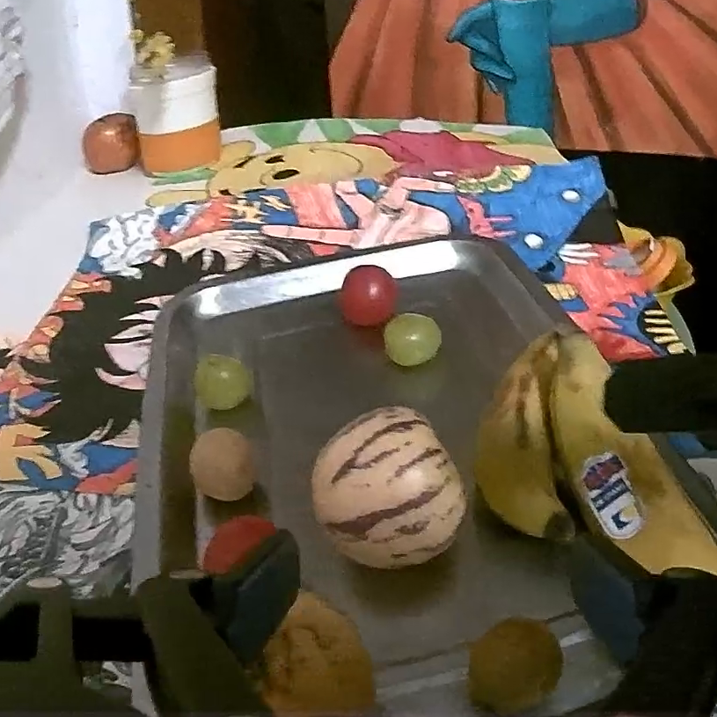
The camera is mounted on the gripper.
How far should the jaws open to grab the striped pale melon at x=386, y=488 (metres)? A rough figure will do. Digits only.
0.05

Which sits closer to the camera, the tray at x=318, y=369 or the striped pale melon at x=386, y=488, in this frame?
striped pale melon

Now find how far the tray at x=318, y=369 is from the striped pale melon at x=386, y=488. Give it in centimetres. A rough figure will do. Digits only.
13

